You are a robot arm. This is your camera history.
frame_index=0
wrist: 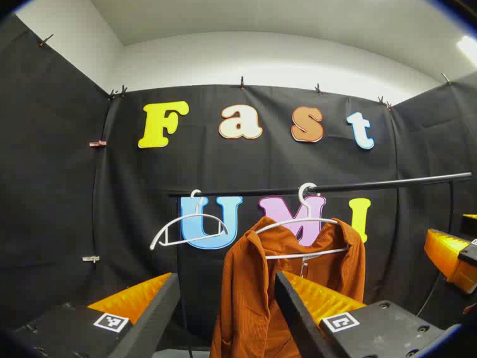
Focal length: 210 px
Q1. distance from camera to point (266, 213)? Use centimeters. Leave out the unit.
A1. 96.5

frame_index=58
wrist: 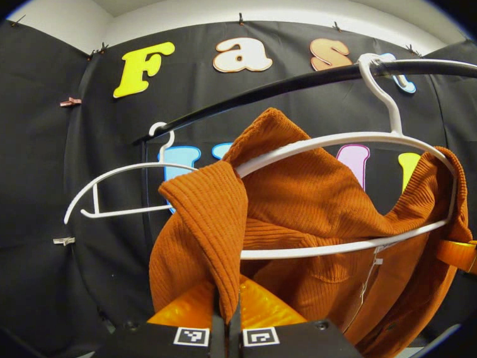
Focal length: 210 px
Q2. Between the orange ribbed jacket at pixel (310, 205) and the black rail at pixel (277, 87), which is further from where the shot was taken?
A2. black rail

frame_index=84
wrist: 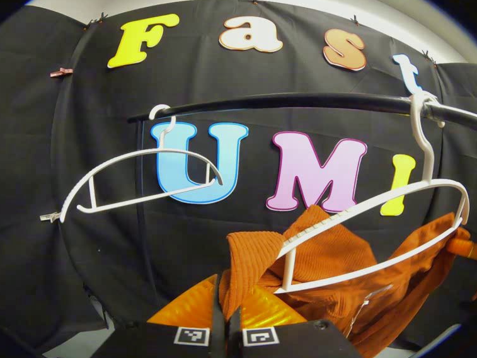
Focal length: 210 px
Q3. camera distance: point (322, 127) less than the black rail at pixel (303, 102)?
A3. No.

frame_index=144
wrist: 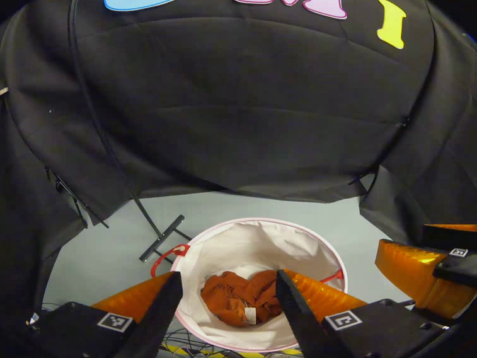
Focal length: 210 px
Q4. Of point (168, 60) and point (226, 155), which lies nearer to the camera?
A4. point (168, 60)

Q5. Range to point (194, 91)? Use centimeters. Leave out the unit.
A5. 54.4

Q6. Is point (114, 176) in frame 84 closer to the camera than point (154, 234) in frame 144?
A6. Yes.

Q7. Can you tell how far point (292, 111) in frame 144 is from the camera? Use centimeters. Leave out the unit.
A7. 62.4

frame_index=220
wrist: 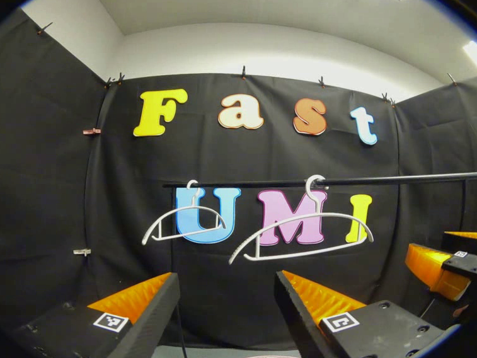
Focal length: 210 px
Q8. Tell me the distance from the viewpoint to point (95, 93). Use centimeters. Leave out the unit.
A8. 89.6

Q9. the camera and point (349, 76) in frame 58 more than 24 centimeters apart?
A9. No.

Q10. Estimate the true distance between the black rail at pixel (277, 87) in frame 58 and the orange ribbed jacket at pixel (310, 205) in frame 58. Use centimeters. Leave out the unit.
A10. 14.5

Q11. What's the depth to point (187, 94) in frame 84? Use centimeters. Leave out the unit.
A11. 62.4

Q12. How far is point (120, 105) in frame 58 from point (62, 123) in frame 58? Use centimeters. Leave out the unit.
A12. 33.7

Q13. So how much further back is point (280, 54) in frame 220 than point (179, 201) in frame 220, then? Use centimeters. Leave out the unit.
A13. 24.8

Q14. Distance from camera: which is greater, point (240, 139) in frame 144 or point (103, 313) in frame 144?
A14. point (240, 139) in frame 144

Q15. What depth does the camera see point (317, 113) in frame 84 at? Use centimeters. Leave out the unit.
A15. 60.1

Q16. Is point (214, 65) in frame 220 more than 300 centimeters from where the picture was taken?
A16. No.

